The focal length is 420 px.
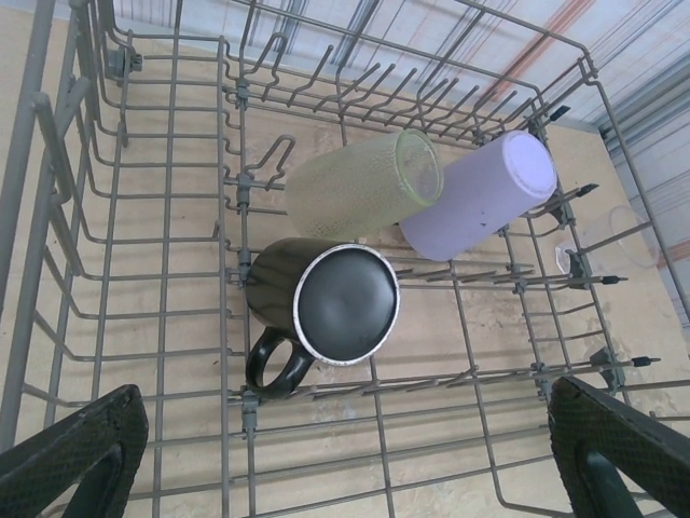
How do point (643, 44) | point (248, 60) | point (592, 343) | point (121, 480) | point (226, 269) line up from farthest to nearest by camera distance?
point (643, 44) > point (592, 343) > point (248, 60) > point (226, 269) > point (121, 480)

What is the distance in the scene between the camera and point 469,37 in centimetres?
56.3

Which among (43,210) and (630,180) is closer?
(43,210)

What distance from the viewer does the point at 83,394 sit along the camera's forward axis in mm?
300

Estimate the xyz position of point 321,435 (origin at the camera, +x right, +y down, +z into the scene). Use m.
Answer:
(-0.016, 0.153, 0.357)

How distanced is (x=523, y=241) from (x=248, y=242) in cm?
36.7

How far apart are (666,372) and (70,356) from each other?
0.701 m

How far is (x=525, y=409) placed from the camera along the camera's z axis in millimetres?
453

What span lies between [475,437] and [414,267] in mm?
183

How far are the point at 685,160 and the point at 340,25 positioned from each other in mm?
616

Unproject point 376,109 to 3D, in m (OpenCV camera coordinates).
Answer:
(0.043, -0.173, 0.494)

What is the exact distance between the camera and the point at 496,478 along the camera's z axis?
372 mm

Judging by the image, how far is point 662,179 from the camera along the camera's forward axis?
2.373ft

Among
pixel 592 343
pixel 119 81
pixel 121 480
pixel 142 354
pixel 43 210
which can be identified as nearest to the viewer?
pixel 121 480

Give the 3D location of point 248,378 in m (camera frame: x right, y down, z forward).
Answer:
(-0.067, 0.089, 0.306)

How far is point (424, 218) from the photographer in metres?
0.394

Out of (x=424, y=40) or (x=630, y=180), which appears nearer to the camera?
(x=424, y=40)

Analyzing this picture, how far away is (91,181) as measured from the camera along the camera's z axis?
31.4cm

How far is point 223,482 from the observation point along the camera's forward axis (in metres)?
0.254

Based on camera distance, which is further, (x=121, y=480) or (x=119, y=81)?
(x=119, y=81)

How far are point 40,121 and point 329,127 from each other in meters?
0.386

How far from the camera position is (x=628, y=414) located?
0.073m

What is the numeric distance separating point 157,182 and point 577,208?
0.585 m
